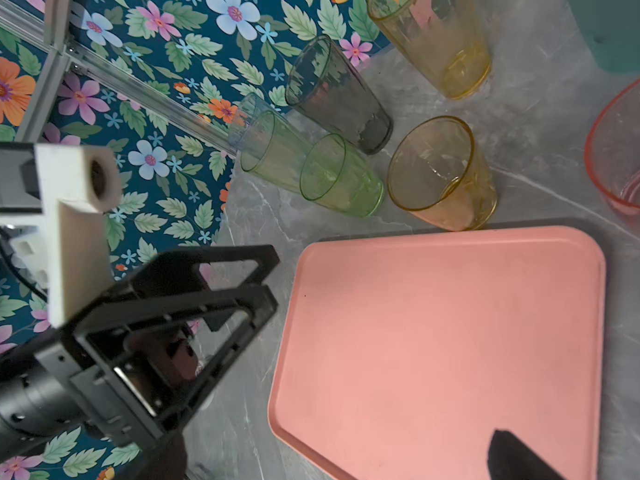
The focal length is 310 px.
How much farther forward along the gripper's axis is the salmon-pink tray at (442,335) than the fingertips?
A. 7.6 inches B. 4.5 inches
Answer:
A
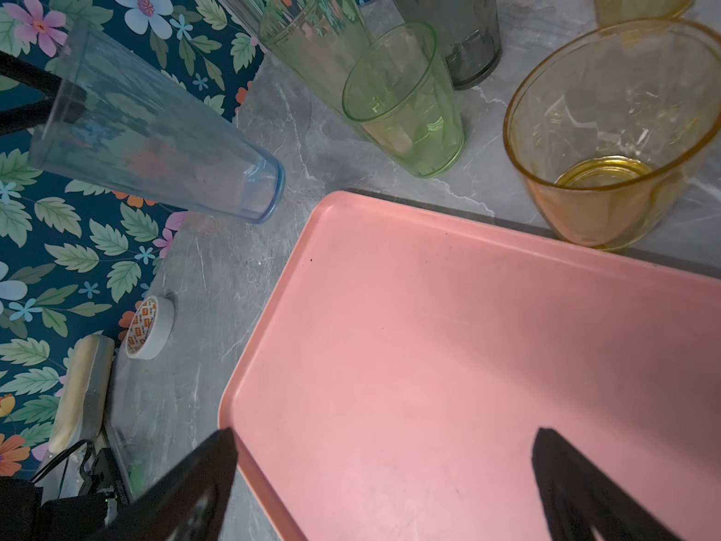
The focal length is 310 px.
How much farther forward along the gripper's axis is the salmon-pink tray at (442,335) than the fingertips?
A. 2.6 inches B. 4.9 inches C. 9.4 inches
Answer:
B
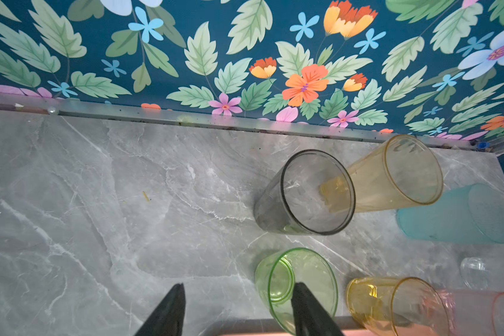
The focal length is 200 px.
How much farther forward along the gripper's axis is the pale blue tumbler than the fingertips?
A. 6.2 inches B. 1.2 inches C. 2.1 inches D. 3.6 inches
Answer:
A
